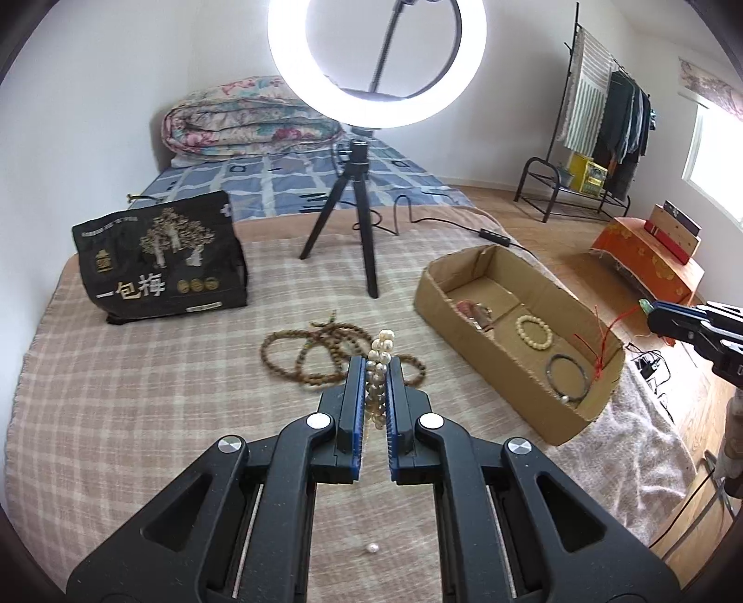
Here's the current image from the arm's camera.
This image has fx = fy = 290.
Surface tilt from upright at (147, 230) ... 3 deg
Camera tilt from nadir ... 49 deg
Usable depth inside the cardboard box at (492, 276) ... 57 mm
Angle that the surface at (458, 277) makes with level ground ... 79 deg
